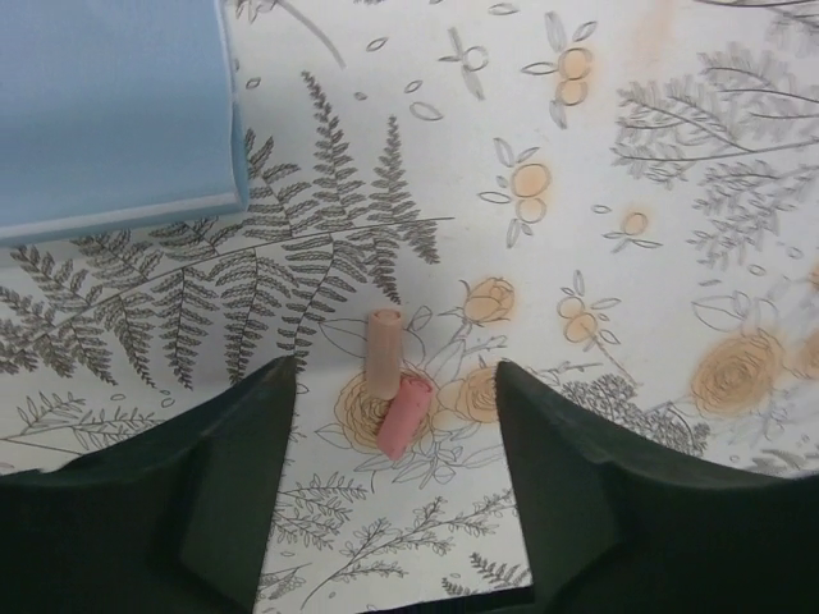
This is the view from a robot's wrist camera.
What is the remaining forward travel for the fingers to reach the pink cap at x=407, y=412? I need it in m. Roughly is fine. Digits only. 0.01
